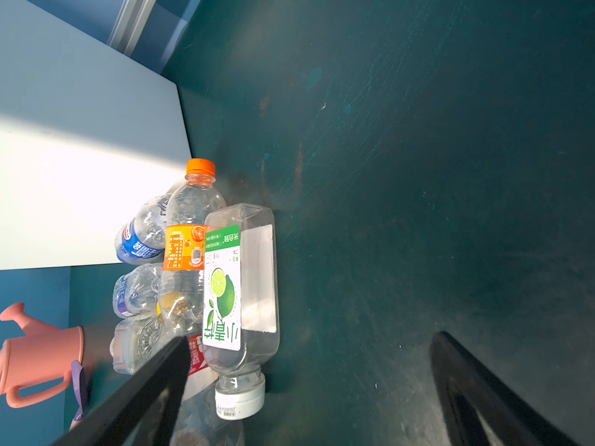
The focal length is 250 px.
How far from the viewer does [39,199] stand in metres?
0.284

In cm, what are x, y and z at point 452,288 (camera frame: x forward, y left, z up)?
(14.7, -9.0, -3.5)

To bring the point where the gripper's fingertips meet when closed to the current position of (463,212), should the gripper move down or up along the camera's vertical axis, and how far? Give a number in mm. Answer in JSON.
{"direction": "up", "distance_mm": 51}

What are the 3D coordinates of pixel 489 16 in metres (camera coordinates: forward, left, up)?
(0.144, -0.118, 0.119)

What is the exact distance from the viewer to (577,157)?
0.117m

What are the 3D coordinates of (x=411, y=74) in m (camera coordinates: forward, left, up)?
(0.171, -0.081, 0.100)

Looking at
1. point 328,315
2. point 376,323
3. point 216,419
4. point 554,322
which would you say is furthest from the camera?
point 216,419

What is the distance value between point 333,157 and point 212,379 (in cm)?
21.4

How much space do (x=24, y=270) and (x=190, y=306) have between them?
0.805 metres

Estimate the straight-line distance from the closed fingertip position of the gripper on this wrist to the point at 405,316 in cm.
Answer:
9.5

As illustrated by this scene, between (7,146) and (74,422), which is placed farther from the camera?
(74,422)

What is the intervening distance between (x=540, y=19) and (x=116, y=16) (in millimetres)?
543

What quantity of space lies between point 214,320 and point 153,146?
0.736 ft

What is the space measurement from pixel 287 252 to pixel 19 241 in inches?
13.72

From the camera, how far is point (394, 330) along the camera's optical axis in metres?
0.166

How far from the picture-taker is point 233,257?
21.5cm

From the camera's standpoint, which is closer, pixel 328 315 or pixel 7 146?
pixel 328 315

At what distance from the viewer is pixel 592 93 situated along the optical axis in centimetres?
11.5

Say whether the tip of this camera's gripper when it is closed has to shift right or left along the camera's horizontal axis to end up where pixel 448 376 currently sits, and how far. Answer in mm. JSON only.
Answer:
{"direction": "right", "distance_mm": 49}

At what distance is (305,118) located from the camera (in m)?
0.231

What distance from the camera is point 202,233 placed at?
0.252 metres

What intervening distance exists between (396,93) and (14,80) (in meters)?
0.344

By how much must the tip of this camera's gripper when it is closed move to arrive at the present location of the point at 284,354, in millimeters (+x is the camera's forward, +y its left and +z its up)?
(125, 11, -60)

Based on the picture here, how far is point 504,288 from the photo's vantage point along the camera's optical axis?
0.432ft

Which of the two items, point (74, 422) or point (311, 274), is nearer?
point (311, 274)

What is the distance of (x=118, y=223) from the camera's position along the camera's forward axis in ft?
1.203

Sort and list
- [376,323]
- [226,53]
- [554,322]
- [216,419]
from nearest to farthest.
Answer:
[554,322], [376,323], [216,419], [226,53]
